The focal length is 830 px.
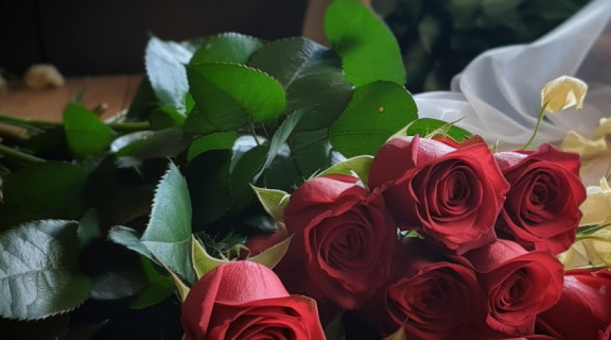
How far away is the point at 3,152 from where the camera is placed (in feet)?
2.48

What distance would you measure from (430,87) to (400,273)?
0.76 m

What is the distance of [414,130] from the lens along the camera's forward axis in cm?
52

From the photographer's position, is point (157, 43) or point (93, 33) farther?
point (93, 33)

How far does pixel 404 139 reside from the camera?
0.42m

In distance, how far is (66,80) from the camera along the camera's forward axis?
1.90 meters

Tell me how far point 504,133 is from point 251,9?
4.35 ft

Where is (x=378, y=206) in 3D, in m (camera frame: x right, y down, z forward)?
(0.04, 0.02, 0.41)

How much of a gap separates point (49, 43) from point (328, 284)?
5.52ft

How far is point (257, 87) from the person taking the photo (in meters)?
0.48

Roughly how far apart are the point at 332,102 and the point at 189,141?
3.7 inches

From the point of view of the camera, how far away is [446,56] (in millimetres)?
1272

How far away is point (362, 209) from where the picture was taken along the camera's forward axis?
1.34 ft

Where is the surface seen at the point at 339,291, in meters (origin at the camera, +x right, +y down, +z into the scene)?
(0.02, 0.06, 0.41)

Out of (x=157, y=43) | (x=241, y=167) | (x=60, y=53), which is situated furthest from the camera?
(x=60, y=53)

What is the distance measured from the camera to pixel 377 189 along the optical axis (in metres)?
0.41

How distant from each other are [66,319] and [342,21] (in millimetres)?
262

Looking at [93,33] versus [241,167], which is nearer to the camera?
[241,167]

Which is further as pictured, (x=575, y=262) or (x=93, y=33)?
(x=93, y=33)

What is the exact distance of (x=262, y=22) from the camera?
2.08 metres

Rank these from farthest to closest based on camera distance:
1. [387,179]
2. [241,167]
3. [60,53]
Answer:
1. [60,53]
2. [241,167]
3. [387,179]

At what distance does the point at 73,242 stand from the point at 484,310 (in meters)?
0.22

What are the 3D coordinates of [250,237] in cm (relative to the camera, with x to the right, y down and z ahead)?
(-3, 4, 49)
